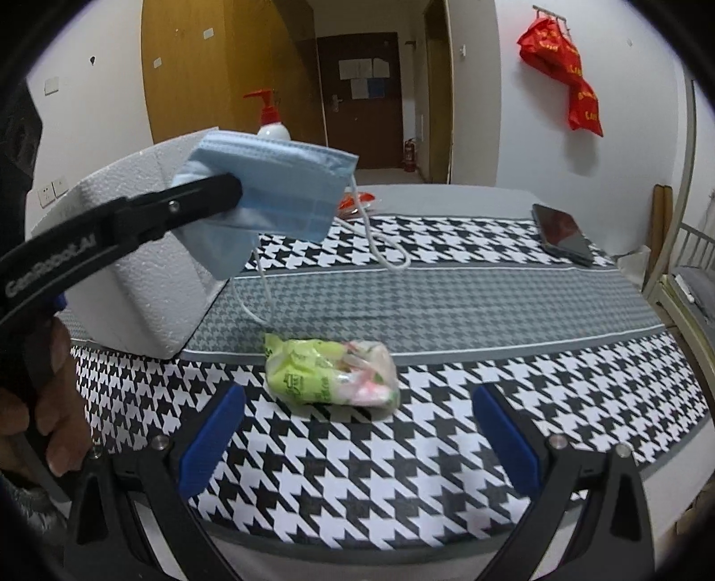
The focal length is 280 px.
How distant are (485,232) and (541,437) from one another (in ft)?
0.992

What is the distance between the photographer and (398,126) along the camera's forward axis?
3.065 metres

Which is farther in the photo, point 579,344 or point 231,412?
point 579,344

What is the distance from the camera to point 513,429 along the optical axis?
0.073 m

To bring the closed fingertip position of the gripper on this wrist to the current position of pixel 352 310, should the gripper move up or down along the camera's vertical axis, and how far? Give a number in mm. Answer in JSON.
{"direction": "up", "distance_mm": 32}

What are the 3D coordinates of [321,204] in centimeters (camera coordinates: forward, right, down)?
(13.3, -1.9, -5.1)

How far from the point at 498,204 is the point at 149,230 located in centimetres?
46.2

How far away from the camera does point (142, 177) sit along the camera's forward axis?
5.33 inches

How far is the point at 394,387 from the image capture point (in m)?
0.140

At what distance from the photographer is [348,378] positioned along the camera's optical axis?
13.8 cm

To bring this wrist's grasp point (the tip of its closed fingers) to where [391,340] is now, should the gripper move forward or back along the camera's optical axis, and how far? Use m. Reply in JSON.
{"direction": "forward", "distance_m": 0.065}

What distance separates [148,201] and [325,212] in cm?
8.7

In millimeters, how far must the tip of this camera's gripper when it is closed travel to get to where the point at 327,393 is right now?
20

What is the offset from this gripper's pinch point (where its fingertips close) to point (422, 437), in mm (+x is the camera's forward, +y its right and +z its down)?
(9, 35, 38)

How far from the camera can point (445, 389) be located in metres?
0.160

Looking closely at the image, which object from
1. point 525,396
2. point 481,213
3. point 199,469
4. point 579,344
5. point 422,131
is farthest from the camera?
point 422,131

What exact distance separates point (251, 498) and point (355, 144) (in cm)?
388.5

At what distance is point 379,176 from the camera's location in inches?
123.50

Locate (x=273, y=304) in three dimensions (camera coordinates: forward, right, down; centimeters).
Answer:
(23.7, -7.6, 0.0)

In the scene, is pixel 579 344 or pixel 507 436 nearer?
pixel 507 436

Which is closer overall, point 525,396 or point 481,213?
point 525,396

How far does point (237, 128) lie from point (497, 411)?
4.995ft

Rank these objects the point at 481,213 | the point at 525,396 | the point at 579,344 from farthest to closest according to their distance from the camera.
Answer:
1. the point at 481,213
2. the point at 579,344
3. the point at 525,396

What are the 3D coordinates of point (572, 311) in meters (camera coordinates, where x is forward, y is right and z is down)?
(0.197, 0.199, 0.007)

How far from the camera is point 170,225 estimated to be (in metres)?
0.090

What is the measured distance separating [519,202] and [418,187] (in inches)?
7.53

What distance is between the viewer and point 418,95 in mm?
2459
